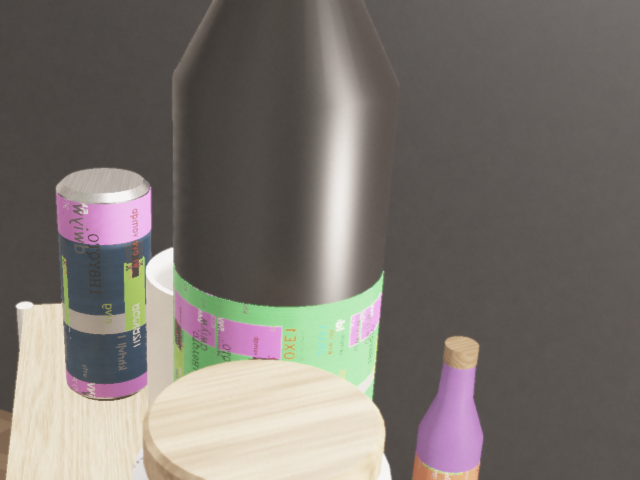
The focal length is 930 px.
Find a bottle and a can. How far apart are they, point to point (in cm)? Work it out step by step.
Bottle: pixel (451, 420), depth ≈ 83.6 cm
Can: pixel (104, 280), depth ≈ 53.1 cm
Gap in the image plane ≈ 27.8 cm
Depth gap = 83.6 - 53.1 = 30.5 cm
Straight-line distance = sqrt(gap in the image plane^2 + depth gap^2) = sqrt(27.8^2 + 30.5^2) = 41.3 cm
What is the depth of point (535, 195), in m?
1.035
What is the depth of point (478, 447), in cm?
84.8
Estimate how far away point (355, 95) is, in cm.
33.0
